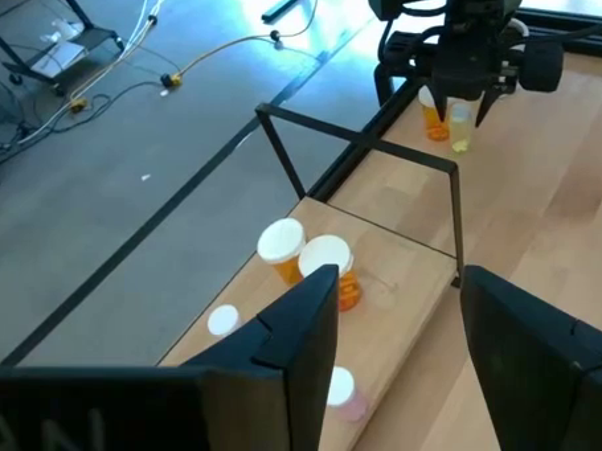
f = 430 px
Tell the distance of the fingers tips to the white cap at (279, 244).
approximately 28.0 cm
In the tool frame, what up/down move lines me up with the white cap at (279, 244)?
down: 9.5 cm
